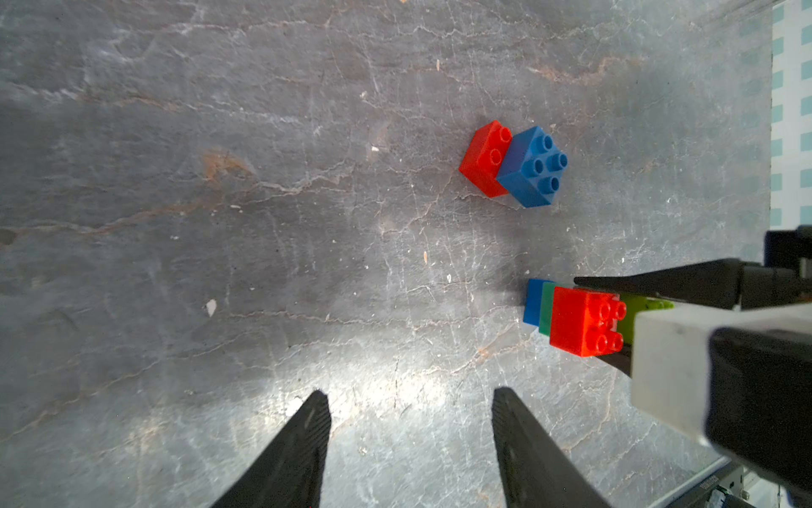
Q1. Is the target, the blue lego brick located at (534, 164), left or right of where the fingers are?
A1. right

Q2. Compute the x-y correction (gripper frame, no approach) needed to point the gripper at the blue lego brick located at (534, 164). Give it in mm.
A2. 70 right; 55 up

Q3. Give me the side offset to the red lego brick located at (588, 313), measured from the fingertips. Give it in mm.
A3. 94 right

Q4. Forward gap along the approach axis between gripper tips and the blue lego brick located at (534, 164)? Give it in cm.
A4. 9.8

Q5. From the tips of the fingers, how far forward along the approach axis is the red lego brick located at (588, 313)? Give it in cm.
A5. 5.6

